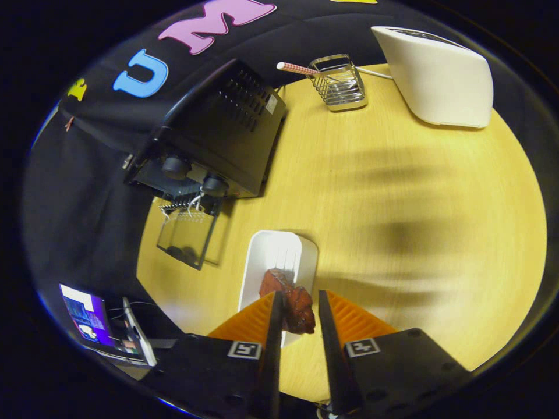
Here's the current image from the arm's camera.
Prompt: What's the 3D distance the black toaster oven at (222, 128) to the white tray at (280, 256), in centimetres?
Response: 20.9 cm

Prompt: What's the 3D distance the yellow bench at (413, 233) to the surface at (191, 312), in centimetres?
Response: 44.6 cm

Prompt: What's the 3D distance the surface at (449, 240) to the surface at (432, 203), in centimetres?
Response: 5.1 cm

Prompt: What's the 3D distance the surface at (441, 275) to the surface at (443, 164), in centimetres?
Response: 15.0 cm

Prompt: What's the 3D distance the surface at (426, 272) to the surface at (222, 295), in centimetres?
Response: 31.2 cm

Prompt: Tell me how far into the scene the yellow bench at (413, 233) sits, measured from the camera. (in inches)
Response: 6.5 in

